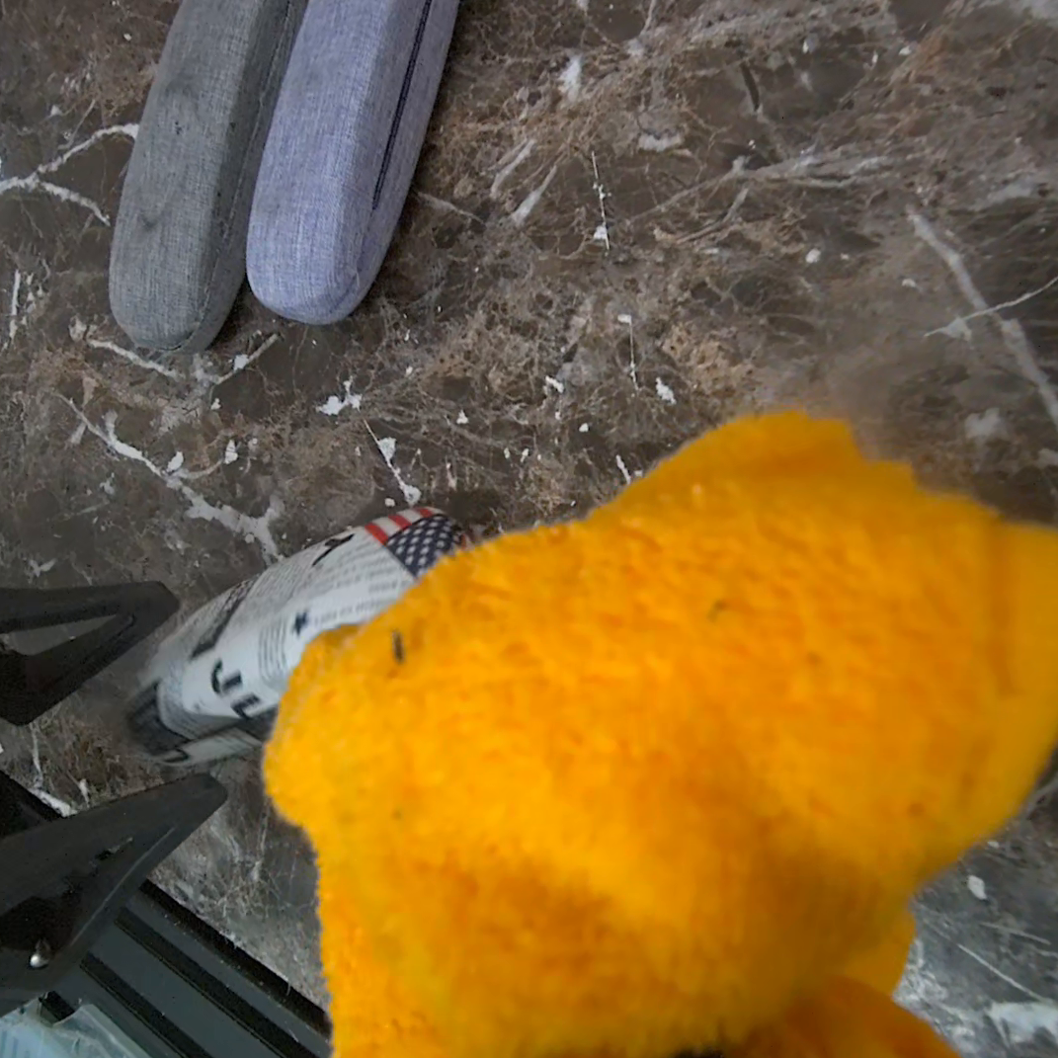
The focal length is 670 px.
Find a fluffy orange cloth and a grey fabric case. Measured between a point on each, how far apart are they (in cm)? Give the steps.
Fluffy orange cloth: at (629, 775), depth ~ 6.4 cm
Grey fabric case: at (372, 42), depth ~ 23.2 cm
Gap across the image ~ 21.0 cm
Depth gap = 23.2 - 6.4 = 16.8 cm
Straight-line distance = sqrt(gap across the image**2 + depth gap**2) = sqrt(21.0**2 + 16.8**2) = 26.9 cm
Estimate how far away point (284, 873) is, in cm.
27.5
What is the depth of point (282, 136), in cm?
25.5
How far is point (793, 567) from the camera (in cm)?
6.9
